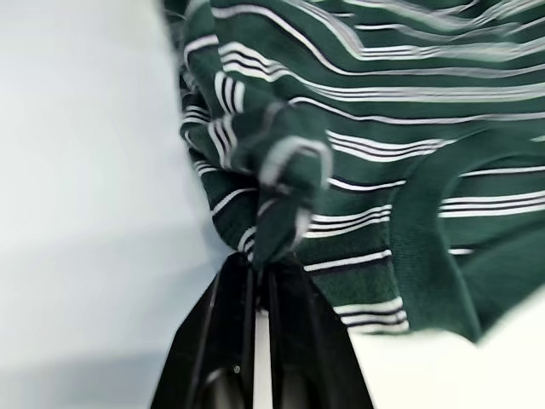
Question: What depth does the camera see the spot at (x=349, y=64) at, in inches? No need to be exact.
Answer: Around 6 inches

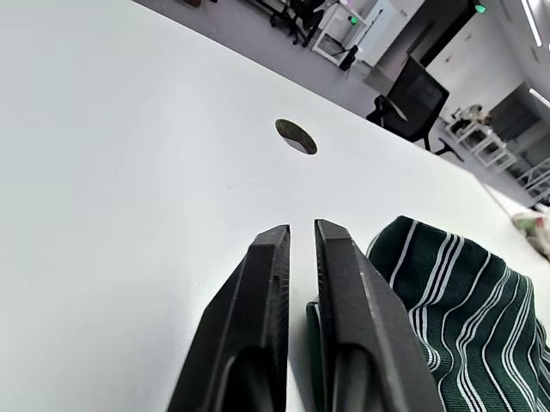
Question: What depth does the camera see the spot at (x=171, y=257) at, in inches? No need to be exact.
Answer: Around 7 inches

